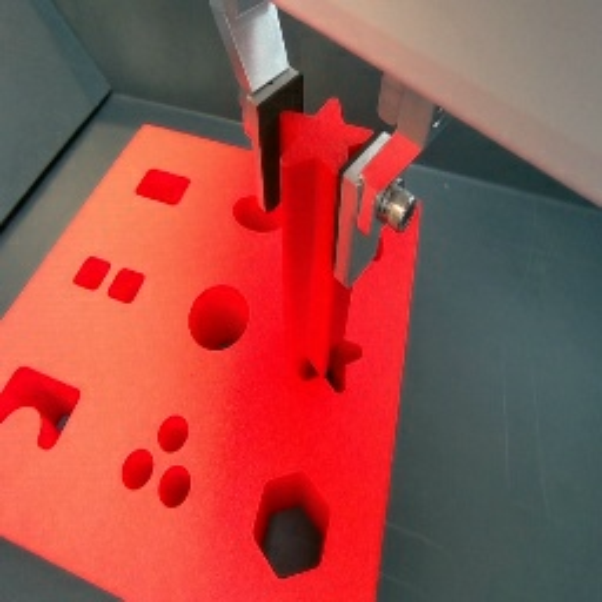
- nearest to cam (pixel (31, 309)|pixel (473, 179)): Pixel (31, 309).
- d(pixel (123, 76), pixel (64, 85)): 5.7 cm.
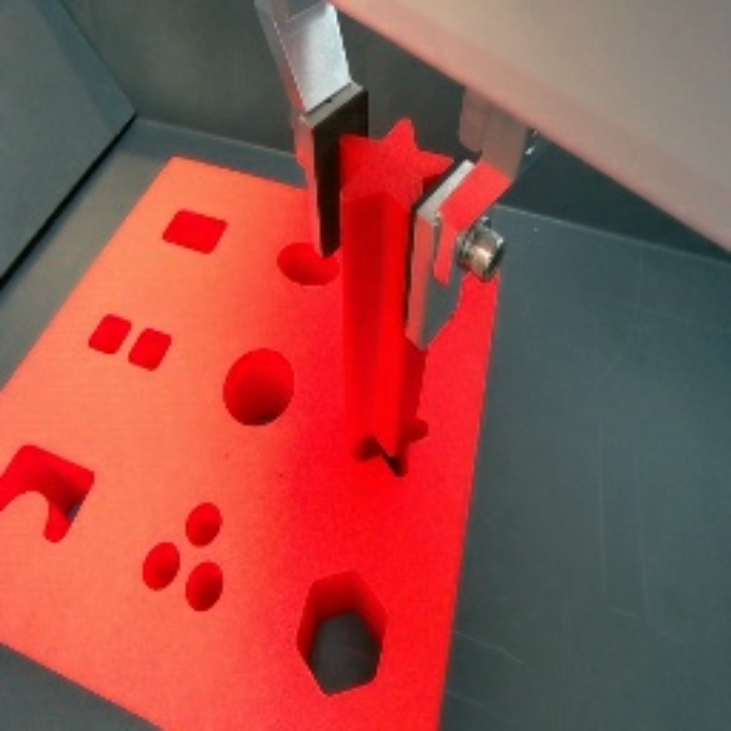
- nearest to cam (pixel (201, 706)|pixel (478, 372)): Pixel (201, 706).
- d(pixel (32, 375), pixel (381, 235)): 19.8 cm.
